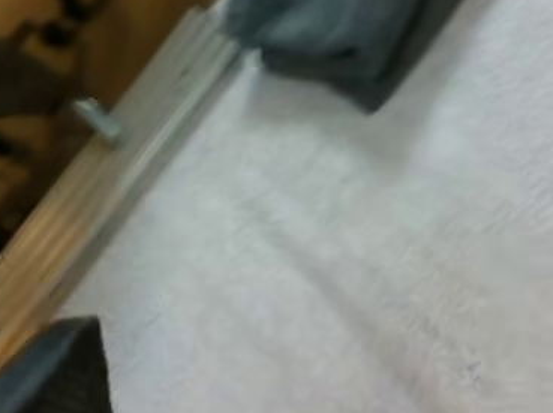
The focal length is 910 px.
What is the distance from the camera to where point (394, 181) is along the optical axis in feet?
1.807

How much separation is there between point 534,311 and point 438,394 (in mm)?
65

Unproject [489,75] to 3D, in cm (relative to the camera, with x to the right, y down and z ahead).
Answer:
(12.7, -7.8, 54.0)

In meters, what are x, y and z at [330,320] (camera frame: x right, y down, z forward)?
(0.032, 0.067, 0.537)

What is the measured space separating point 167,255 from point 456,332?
0.797ft

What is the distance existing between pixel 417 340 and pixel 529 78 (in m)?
0.164

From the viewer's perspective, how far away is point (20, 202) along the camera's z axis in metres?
2.163

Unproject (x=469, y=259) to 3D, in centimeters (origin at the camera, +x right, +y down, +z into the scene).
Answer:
(10.5, 2.9, 49.6)

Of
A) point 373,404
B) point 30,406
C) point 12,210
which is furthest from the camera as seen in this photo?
point 12,210

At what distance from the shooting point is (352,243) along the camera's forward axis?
55.1 cm

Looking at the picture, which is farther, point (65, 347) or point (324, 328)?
point (324, 328)

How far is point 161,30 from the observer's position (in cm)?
217.6

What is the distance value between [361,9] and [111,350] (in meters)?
0.290

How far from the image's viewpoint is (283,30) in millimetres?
615

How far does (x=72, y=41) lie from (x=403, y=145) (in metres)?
1.982

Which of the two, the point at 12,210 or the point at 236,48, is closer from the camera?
the point at 236,48

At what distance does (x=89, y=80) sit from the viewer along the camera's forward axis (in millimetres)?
2278

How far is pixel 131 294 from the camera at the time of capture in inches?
25.90

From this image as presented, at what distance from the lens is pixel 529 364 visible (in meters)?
0.451

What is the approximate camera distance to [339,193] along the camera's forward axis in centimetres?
57.5

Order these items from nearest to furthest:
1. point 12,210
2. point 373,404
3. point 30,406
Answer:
point 30,406
point 373,404
point 12,210

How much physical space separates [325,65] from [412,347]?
0.663 feet
